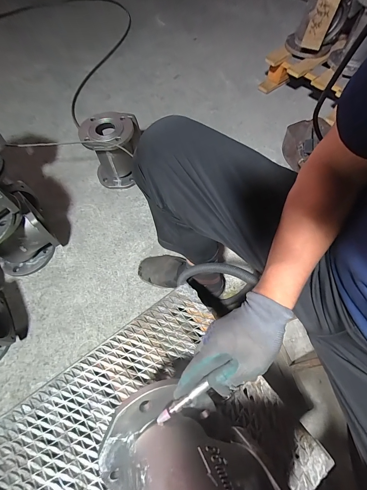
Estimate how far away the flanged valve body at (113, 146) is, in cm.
83.1
